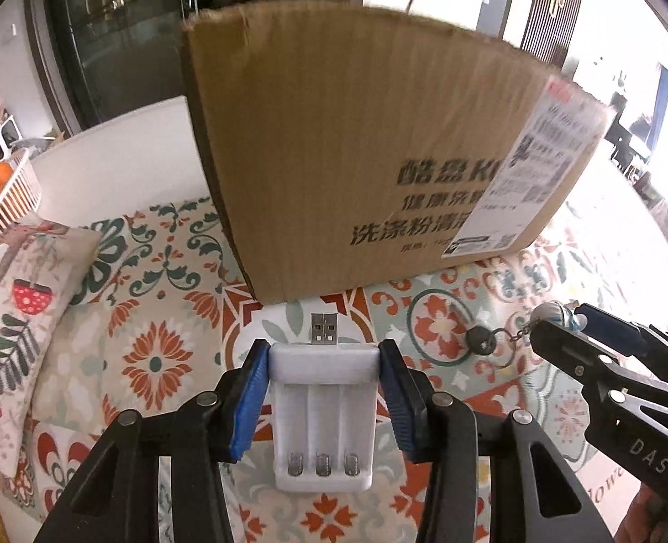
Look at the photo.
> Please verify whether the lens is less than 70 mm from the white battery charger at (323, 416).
no
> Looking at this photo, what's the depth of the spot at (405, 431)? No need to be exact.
Roughly 72 mm from the viewpoint.
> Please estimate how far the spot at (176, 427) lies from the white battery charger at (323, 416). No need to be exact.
About 62 mm.
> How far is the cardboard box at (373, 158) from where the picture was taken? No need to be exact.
93 mm from the camera.
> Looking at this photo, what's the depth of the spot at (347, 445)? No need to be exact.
103 mm.
